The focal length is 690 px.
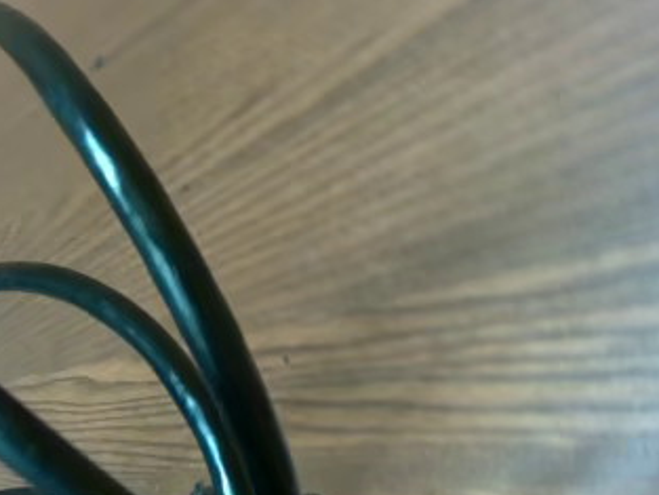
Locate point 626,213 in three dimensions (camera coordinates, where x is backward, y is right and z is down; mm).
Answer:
(-211, 88, -10)

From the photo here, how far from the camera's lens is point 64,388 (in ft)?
1.29

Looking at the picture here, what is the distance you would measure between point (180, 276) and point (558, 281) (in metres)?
0.17

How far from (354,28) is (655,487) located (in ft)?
0.70

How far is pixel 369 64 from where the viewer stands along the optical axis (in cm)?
29.4

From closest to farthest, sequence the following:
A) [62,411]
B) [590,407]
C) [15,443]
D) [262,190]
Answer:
[15,443] → [590,407] → [262,190] → [62,411]

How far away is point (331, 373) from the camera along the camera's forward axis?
10.54 inches

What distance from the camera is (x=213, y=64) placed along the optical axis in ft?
1.21

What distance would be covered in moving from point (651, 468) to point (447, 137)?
13.0 centimetres

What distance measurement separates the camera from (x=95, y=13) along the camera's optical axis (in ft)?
1.57

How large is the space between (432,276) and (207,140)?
0.16 meters

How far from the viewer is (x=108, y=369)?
0.37m

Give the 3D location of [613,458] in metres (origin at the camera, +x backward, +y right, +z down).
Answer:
(-0.196, 0.080, 0.060)

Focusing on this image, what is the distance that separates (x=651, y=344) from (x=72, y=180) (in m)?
0.37

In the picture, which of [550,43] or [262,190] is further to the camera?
[262,190]

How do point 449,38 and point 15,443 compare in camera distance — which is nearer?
point 15,443

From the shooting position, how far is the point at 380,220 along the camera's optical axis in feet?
0.89

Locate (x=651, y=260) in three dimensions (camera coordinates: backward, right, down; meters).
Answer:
(-0.203, 0.092, 0.004)

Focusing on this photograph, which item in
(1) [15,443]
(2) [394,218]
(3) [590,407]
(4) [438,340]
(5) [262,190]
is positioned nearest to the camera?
(1) [15,443]

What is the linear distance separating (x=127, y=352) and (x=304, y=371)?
12.8 centimetres

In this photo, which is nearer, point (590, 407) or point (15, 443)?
point (15, 443)

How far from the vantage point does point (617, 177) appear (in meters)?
0.21

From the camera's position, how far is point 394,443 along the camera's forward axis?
0.24m
